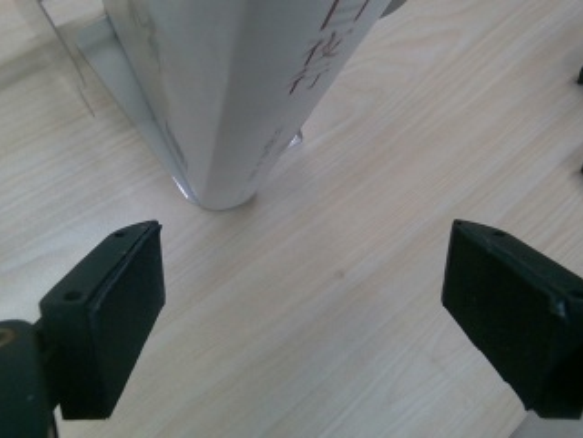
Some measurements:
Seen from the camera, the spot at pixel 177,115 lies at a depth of 172 millimeters.
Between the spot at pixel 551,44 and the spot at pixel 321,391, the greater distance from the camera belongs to the spot at pixel 551,44.
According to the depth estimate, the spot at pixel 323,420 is 230 millimeters from the camera.
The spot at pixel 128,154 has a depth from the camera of 229 millimeters.
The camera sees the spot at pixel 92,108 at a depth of 228 millimeters.
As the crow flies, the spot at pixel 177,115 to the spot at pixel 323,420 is 186 millimeters.
